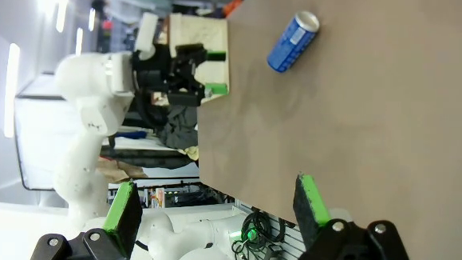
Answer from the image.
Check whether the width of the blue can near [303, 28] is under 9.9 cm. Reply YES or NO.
YES
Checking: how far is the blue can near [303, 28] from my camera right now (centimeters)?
49 cm
